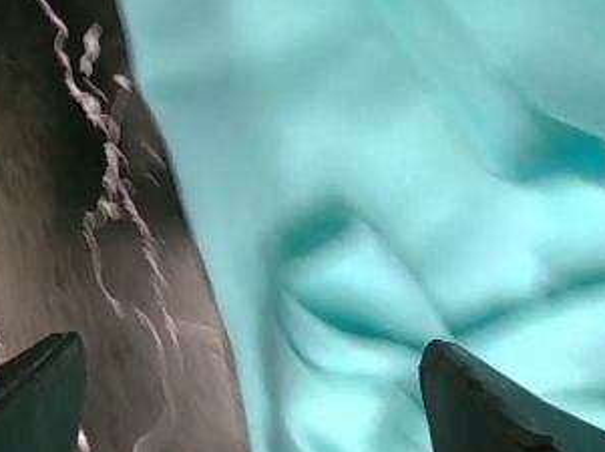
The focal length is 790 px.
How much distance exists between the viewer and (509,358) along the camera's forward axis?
246mm

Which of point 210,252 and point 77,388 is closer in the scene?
point 77,388

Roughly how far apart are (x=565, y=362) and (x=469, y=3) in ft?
0.382

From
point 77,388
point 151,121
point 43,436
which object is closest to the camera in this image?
point 43,436

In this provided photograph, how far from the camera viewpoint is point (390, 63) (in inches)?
8.62

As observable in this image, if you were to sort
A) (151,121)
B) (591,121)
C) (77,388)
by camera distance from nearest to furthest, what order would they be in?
(77,388)
(151,121)
(591,121)

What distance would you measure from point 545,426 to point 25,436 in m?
0.072

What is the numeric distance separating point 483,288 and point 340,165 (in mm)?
59

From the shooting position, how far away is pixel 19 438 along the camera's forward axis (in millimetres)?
107

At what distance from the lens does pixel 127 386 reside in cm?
22.9

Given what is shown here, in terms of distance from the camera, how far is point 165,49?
20.7cm

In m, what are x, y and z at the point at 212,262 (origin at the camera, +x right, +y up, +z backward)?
(-0.026, -0.011, -0.225)

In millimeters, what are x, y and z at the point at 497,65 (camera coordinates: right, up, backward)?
(55, 45, -226)

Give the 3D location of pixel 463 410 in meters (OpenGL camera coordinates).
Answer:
(0.025, -0.029, -0.125)

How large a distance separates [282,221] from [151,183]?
0.126 ft

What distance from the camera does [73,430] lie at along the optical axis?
138 millimetres

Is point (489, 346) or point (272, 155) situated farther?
point (489, 346)

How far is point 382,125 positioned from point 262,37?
0.138ft

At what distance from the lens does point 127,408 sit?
0.231 m

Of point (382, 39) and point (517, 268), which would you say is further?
point (517, 268)

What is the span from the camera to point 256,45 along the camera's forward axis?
210 mm

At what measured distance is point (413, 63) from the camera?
22.0cm

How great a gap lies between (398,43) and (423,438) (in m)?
0.117
